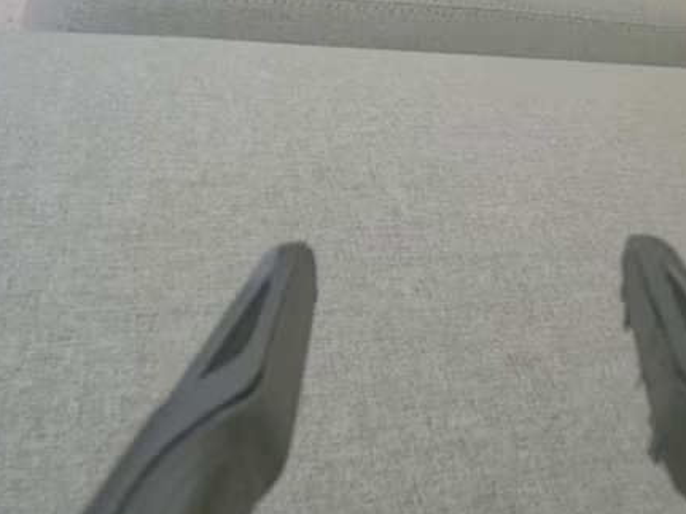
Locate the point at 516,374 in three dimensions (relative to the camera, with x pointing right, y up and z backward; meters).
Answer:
(0.050, -0.034, -0.222)

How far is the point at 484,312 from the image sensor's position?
0.786 feet

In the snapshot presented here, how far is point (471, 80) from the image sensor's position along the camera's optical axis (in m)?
0.38

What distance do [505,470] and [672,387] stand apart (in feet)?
0.41

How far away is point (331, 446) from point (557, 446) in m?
0.06

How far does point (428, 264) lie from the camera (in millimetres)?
254

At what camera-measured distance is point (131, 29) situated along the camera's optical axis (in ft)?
1.77

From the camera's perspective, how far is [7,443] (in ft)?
0.64

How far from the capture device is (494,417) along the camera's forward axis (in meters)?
0.21

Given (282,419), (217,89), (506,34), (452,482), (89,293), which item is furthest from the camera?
(506,34)

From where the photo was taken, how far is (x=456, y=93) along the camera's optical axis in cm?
36.3

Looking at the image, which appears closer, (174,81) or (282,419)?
(282,419)

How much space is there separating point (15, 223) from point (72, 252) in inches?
0.94

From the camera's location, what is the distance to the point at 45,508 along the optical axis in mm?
185

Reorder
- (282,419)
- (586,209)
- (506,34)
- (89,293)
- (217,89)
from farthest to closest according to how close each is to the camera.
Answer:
(506,34) → (217,89) → (586,209) → (89,293) → (282,419)

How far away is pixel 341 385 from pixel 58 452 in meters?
0.07

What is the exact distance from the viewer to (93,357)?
21.7 centimetres

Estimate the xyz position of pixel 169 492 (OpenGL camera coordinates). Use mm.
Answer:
(-15, -21, -74)

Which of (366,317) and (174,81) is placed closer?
(366,317)

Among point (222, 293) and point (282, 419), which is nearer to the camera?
point (282, 419)

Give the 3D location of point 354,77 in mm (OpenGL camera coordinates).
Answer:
(6, 86, -370)
